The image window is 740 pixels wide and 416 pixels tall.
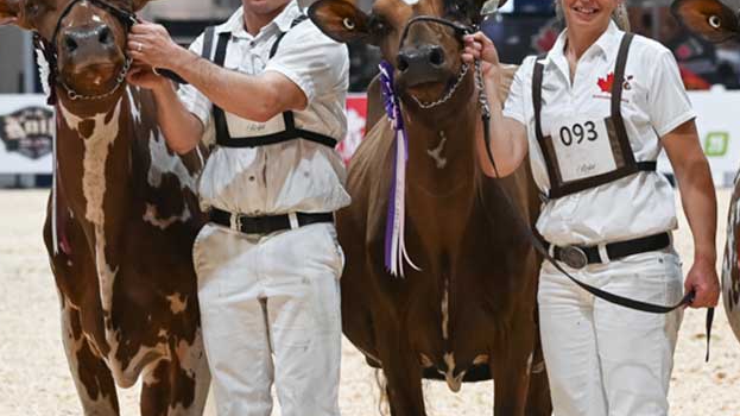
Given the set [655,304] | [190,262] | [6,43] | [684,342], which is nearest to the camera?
[655,304]

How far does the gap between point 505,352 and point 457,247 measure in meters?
0.38

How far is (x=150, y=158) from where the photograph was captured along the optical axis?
6071 mm

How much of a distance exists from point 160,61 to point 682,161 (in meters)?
1.45

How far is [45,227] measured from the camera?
6.17 meters

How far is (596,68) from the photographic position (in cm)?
517

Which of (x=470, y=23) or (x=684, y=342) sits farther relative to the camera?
(x=684, y=342)

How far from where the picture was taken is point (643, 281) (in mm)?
5070

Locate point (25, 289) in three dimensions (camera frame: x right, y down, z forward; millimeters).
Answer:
(-2467, 587, 13699)

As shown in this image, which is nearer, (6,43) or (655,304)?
(655,304)

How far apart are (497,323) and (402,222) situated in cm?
50

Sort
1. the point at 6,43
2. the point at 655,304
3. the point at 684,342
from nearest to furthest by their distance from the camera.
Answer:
the point at 655,304 → the point at 684,342 → the point at 6,43

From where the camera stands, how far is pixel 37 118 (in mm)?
22340

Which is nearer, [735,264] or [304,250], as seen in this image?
[304,250]

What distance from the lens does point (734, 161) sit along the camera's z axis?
20.6 metres

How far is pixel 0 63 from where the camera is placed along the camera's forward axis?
29023mm

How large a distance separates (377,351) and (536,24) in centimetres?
2298

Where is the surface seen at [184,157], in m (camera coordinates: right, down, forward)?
(-0.60, -0.16, 6.16)

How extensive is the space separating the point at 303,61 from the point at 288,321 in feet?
2.50

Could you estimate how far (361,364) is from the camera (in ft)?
35.9

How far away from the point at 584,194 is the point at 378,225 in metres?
1.10

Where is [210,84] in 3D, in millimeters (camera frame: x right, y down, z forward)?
(-437, -339, 5224)

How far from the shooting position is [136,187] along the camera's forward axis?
6.01 m
